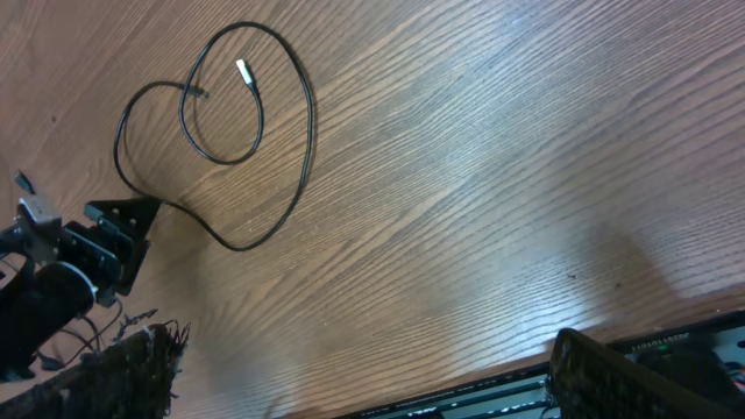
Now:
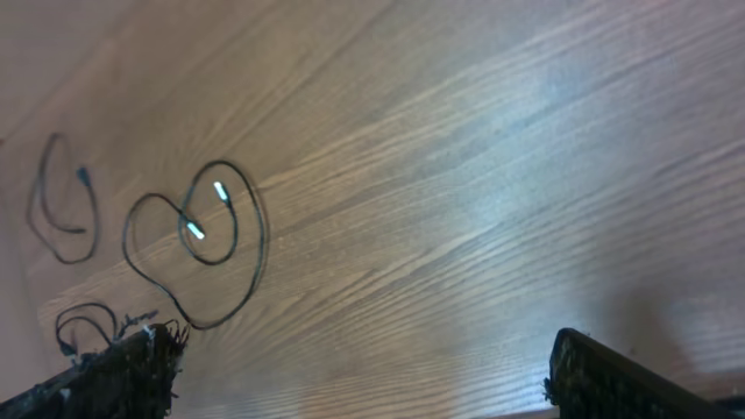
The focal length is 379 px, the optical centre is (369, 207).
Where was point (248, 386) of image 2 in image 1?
[243, 373]
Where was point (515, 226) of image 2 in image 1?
[489, 176]
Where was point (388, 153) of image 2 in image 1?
[347, 115]
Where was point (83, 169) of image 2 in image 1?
[23, 176]
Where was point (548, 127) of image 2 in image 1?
[514, 65]
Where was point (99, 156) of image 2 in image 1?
[38, 159]
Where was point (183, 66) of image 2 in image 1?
[107, 47]
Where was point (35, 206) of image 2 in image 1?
out of view
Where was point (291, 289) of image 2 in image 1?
[269, 271]
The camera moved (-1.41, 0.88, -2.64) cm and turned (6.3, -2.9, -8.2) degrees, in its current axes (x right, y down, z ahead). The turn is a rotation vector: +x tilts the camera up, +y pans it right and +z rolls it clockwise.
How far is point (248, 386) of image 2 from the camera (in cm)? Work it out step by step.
Same point in image 1: (243, 373)
Lens distortion: small
Corrected for the turn = (243, 373) rotated by (-6.3, 2.9, 8.2) degrees = (232, 402)
Parallax in x = 232 - 248 = -16 px
Pixels from centre = 232 - 369 = -137 px
Depth = (focal length * move right - pixels from centre * move ahead) / parallax = (379 * (-1.41) - (-137) * (-2.64)) / (-16) = (-534.39 - 361.68) / (-16) = -896.07 / (-16) = 56.0 cm
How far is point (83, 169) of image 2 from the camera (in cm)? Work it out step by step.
Same point in image 1: (23, 176)
Lens distortion: small
Corrected for the turn = (23, 176) rotated by (-6.3, 2.9, 8.2) degrees = (64, 173)
Parallax in x = 64 - 83 = -19 px
Pixels from centre = 64 - 369 = -305 px
Depth = (focal length * move right - pixels from centre * move ahead) / parallax = (379 * (-1.41) - (-305) * (-2.64)) / (-19) = (-534.39 - 805.2) / (-19) = -1339.59 / (-19) = 70.5 cm
